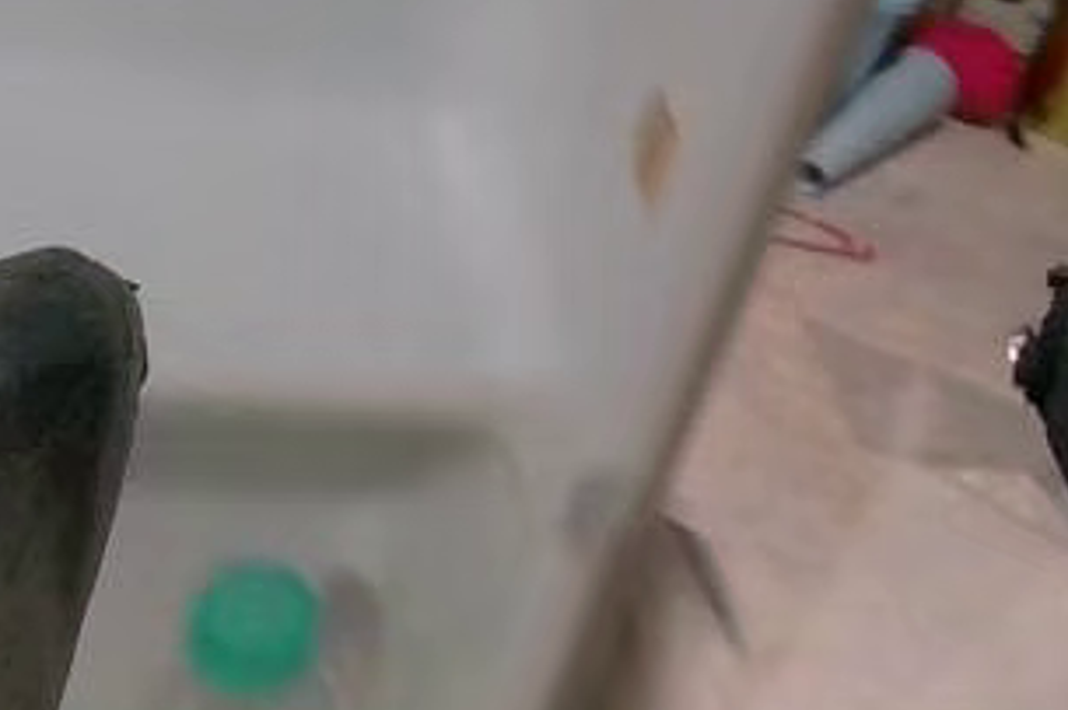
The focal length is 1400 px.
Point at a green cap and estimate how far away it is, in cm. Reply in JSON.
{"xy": [250, 645], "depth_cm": 31.2}
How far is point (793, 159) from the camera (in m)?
0.176
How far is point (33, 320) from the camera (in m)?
0.082
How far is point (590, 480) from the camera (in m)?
0.222
